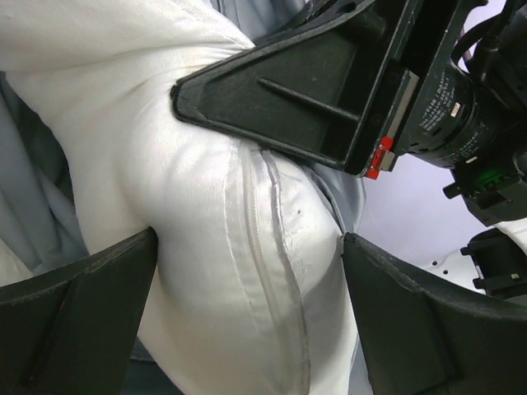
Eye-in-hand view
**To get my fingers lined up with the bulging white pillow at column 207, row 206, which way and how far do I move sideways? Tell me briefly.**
1.4 centimeters to the left.

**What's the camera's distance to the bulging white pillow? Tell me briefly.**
11.5 centimeters from the camera.

